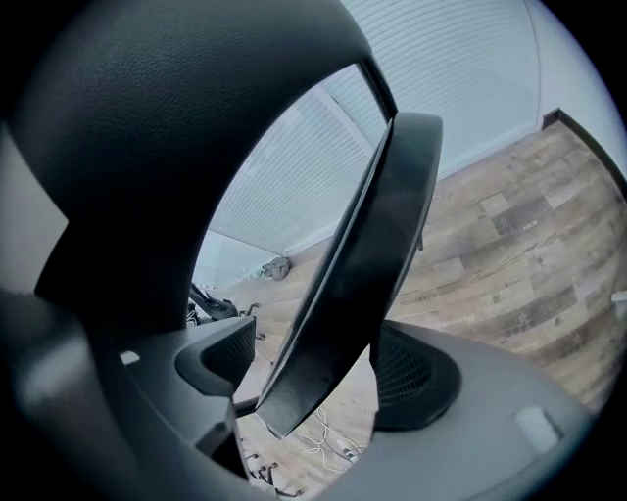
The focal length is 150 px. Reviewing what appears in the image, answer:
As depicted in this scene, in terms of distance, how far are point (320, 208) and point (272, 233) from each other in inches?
18.61

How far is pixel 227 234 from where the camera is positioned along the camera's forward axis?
3.830 ft

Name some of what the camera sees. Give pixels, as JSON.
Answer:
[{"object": "dark chair panel", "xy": [367, 263]}]

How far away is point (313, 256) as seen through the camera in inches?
50.18

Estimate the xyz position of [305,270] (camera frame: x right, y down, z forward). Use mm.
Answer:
(-73, 197, 1306)

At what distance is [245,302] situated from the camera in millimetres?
2002

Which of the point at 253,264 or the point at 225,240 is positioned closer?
the point at 225,240

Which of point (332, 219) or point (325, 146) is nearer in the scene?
point (325, 146)

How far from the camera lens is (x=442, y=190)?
0.64 meters

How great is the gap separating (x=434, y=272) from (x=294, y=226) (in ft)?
3.03

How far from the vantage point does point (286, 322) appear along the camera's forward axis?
49.86 inches

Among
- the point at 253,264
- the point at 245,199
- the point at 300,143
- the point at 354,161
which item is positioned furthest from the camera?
the point at 253,264

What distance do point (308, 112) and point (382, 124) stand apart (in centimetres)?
30.1

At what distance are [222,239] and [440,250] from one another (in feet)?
5.18

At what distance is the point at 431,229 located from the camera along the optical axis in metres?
0.64

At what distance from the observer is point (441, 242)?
0.59m

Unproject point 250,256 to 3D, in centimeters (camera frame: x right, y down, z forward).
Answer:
(-68.9, 9.1, 154.6)

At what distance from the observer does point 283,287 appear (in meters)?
1.46
